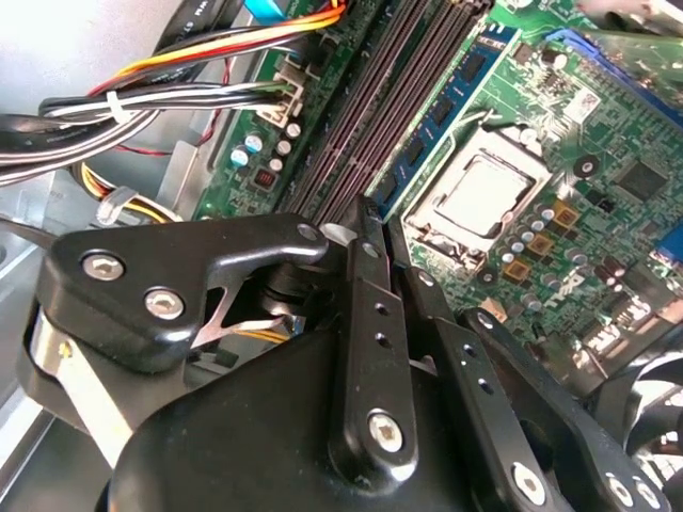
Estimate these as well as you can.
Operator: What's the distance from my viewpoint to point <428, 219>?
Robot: About 21.0 cm.
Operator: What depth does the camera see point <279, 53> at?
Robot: About 16.6 cm.
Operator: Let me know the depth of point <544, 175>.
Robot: About 19.9 cm.
